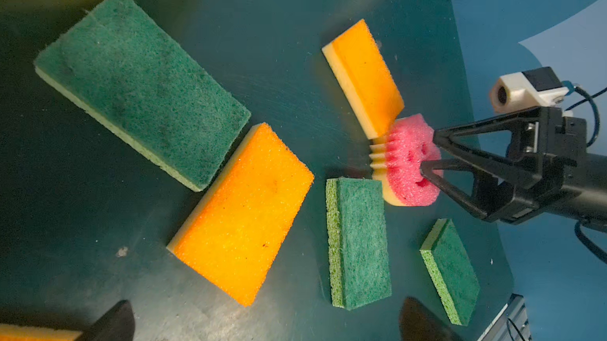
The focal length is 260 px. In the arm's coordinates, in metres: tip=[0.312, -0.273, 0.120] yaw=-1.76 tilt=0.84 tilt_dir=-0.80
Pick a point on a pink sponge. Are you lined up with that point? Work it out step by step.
Pink sponge: at (404, 148)
Where the gripper would land if lowered vertically: (176, 265)
Offset right in the picture ≈ 0.231 m
Offset up in the picture ≈ 0.100 m
Picture right, in the arm's axes = (cos(yaw), sin(yaw)) = (cos(-1.76), sin(-1.76)) = (-0.188, -0.982)
Picture up, in the arm's axes = (-sin(yaw), cos(yaw)) = (0.982, -0.188)
Move = offset right × picture right + offset up × picture up = 0.231 × (-0.188, -0.982) + 0.100 × (0.982, -0.188) = (0.055, -0.246) m
Target = tip + move = (0.312, -0.273) + (0.055, -0.246) = (0.367, -0.519) m
Length of the move = √(0.055² + (-0.246)²) = 0.252 m
Lined up (within 0.02 m)? 0.252 ≥ 0.02, so no
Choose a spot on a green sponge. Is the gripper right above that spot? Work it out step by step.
Green sponge: at (116, 64)
Where the gripper would land if lowered vertically: (176, 265)
Offset right in the picture ≈ -0.050 m
Offset up in the picture ≈ 0.118 m
Picture right, in the arm's axes = (cos(yaw), sin(yaw)) = (cos(-1.76), sin(-1.76)) = (-0.188, -0.982)
Picture up, in the arm's axes = (-sin(yaw), cos(yaw)) = (0.982, -0.188)
Move = offset right × picture right + offset up × picture up = -0.050 × (-0.188, -0.982) + 0.118 × (0.982, -0.188) = (0.125, 0.027) m
Target = tip + move = (0.312, -0.273) + (0.125, 0.027) = (0.437, -0.246) m
Length of the move = √(0.125² + 0.027²) = 0.128 m
Lined up (within 0.02 m)? 0.128 ≥ 0.02, so no
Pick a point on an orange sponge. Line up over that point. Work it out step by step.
Orange sponge: at (351, 53)
Where the gripper would land if lowered vertically: (176, 265)
Offset right in the picture ≈ 0.173 m
Offset up in the picture ≈ 0.198 m
Picture right, in the arm's axes = (cos(yaw), sin(yaw)) = (cos(-1.76), sin(-1.76)) = (-0.188, -0.982)
Picture up, in the arm's axes = (-sin(yaw), cos(yaw)) = (0.982, -0.188)
Move = offset right × picture right + offset up × picture up = 0.173 × (-0.188, -0.982) + 0.198 × (0.982, -0.188) = (0.162, -0.207) m
Target = tip + move = (0.312, -0.273) + (0.162, -0.207) = (0.474, -0.480) m
Length of the move = √(0.162² + (-0.207)²) = 0.263 m
Lined up to begin with (within 0.02 m)? 0.263 ≥ 0.02, so no
